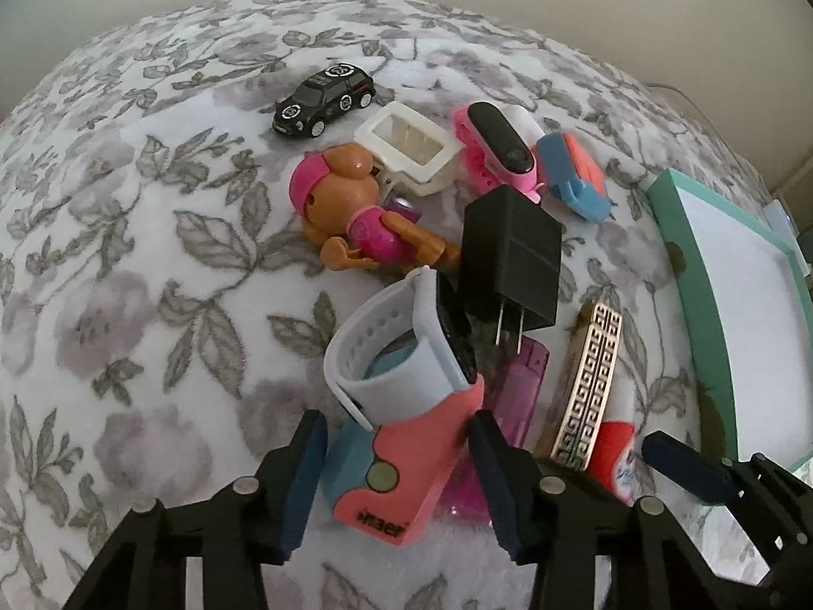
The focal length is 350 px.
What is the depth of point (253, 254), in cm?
15.5
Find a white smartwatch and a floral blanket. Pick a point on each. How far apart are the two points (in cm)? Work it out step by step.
White smartwatch: pixel (423, 303), depth ≈ 10.5 cm
Floral blanket: pixel (139, 316), depth ≈ 13.8 cm
Difference across the image ≈ 13.2 cm
Depth difference = 13.8 - 10.5 = 3.3 cm
Straight-line distance = √(difference across the image² + depth difference²) = √(13.2² + 3.3²) = 13.6 cm
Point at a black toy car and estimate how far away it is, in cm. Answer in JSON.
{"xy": [333, 91], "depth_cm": 17.4}
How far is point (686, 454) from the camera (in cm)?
11.5
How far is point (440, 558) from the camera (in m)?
0.119
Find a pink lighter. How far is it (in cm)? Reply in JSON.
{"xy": [512, 401], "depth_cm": 13.5}
